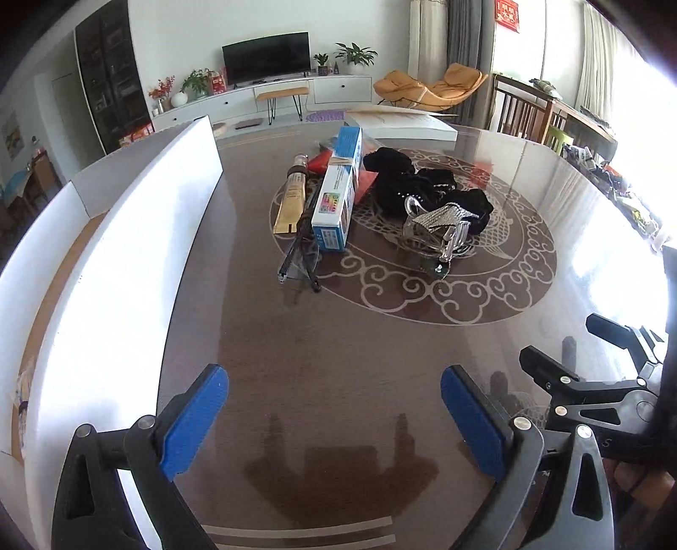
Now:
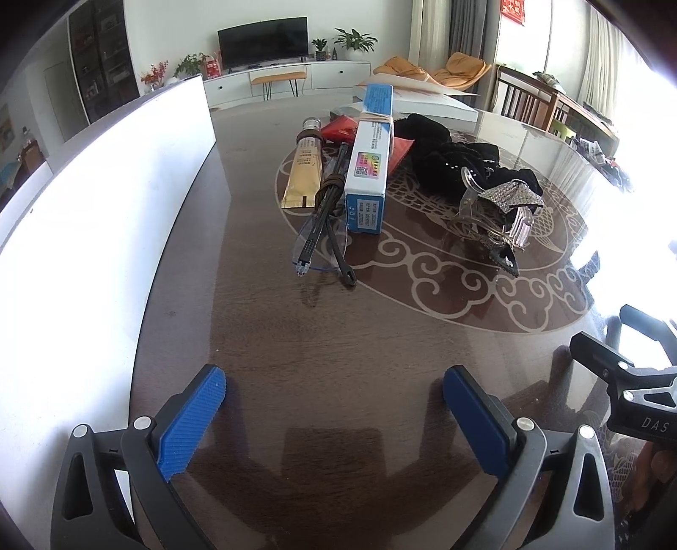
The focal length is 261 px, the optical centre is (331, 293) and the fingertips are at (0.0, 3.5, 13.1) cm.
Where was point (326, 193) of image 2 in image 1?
[302, 223]
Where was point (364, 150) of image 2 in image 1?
[328, 191]
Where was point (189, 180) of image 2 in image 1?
[202, 208]
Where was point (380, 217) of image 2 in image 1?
[342, 240]
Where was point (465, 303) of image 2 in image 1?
[402, 301]
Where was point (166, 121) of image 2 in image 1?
[183, 163]
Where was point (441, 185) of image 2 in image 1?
[397, 210]
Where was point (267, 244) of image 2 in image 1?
[262, 261]
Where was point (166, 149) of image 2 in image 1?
[183, 186]
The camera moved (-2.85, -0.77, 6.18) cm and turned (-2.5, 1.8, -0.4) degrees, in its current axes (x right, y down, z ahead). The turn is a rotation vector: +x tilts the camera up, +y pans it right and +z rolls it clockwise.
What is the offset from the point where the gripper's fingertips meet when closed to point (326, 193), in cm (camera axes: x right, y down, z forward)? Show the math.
Match in image 1: (302, 223)
Lens distortion: small
With the camera's turn undone = (302, 223) rotated by (2.5, -1.8, 0.4) degrees = (294, 210)
Shift in x = 294 - 326 = -32 px
Pixels from centre = 294 - 331 = -37 px
Depth = (focal length * move right - pixels from centre * move ahead) / shift = (261 * (-2.85) - (-37) * 6.18) / (-32) = (-743.85 - (-228.66)) / (-32) = -515.19 / (-32) = 16.1 cm
Right of the camera ~ -0.4 cm
Down from the camera ~ -6.5 cm
From the fingertips = (right, down, depth) - fingertips = (-0.4, -6.5, 16.1) - (0.0, 3.5, 13.1) = (-0.4, -10.0, 3.0) cm
Is that point where the fingertips would close? no
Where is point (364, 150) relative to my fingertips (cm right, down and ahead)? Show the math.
Match in image 1: (328, 191)
Lens distortion: too large to triangulate
Estimated depth ~ 14.0 cm
Right of the camera ~ 2.0 cm
Down from the camera ~ -8.6 cm
From the fingertips = (right, down, depth) - fingertips = (2.0, -8.6, 14.0) - (0.0, 3.5, 13.1) = (2.0, -12.1, 0.9) cm
Is that point where the fingertips would close? no
